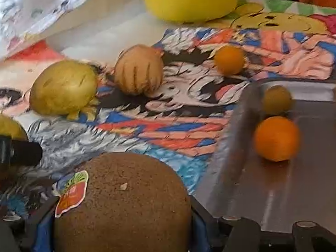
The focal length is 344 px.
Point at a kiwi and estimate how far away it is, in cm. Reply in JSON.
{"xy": [122, 225], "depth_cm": 10.1}
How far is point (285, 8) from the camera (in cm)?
56.2
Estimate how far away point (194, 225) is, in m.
0.110
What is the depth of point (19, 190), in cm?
24.2
